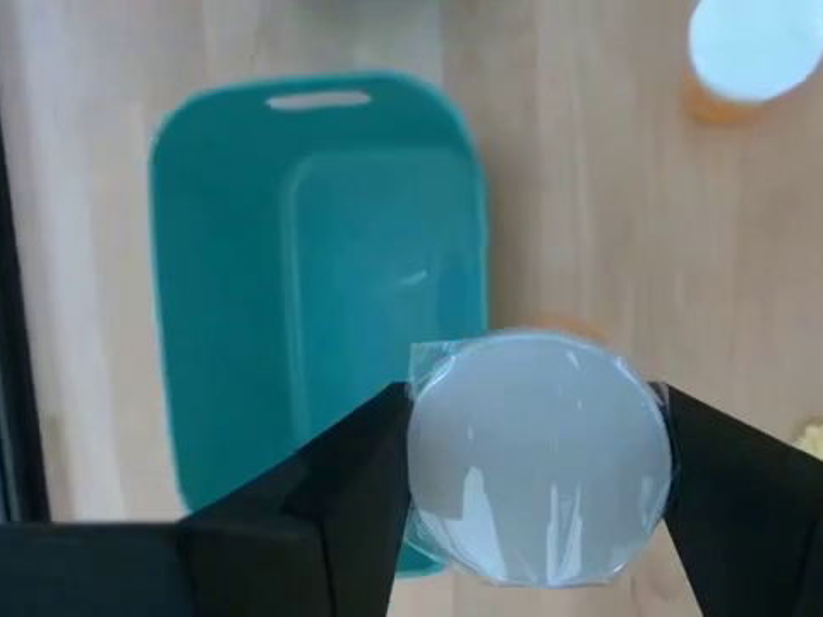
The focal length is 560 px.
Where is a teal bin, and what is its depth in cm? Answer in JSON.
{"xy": [318, 180], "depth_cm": 30.0}
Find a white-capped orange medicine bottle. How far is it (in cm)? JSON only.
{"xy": [760, 40], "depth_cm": 18.6}
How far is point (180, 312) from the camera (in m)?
0.251
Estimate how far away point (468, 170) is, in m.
0.280
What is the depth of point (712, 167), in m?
0.255
